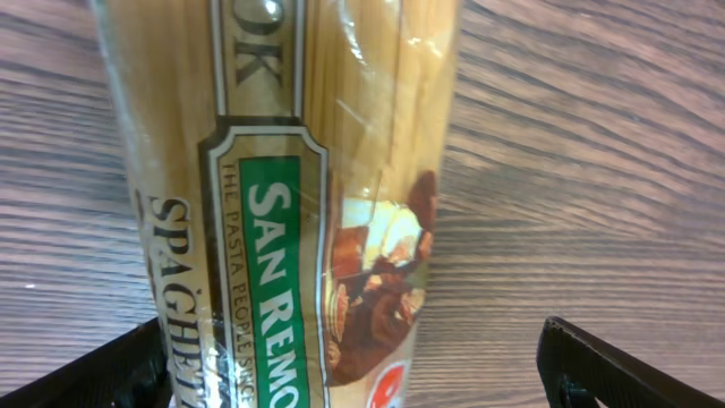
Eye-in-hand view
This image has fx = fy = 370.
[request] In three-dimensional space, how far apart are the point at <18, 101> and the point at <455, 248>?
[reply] They're about 14.2 cm apart.
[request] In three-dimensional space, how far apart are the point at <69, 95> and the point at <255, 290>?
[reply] They're about 7.5 cm apart.
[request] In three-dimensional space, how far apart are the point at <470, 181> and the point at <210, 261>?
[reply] They're about 9.5 cm apart.
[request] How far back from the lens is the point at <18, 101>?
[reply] 9.4 cm.
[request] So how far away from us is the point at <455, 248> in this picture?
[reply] That's 14.3 cm.
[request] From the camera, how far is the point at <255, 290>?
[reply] It's 7.7 cm away.
